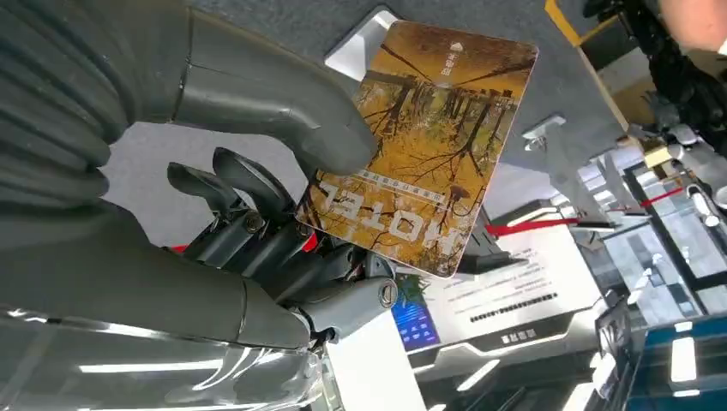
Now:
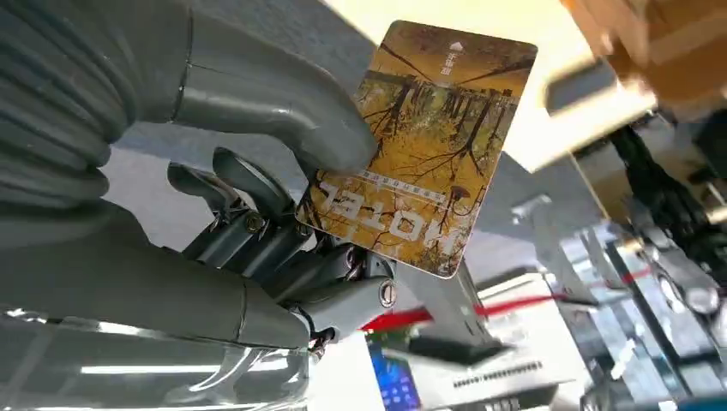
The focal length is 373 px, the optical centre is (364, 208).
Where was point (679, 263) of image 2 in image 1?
[706, 159]
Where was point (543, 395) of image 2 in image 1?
[559, 324]
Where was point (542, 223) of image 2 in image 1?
[556, 148]
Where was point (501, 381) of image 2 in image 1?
[517, 312]
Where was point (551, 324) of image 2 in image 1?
[567, 256]
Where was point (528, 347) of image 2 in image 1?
[543, 278]
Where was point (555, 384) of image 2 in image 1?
[571, 314]
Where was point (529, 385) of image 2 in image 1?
[545, 316]
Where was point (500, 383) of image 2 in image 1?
[516, 314]
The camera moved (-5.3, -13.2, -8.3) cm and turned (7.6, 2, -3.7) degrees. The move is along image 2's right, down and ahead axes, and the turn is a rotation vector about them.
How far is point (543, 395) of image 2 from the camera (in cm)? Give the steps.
Same point in image 1: (559, 324)
Lens distortion: small
With the camera's turn undone = (559, 324) rotated by (-7.6, -2, 3.7) degrees = (543, 391)
Shift in y = 391 − 395 = -4 px, too small to triangulate
Depth ≈ 652.3 cm
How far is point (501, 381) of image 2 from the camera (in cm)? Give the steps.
Same point in image 1: (517, 312)
Lens distortion: small
With the camera's turn undone = (517, 312) rotated by (-7.6, -2, 3.7) degrees = (500, 376)
Shift in y = 376 − 381 = -5 px, too small to triangulate
Depth ≈ 696.4 cm
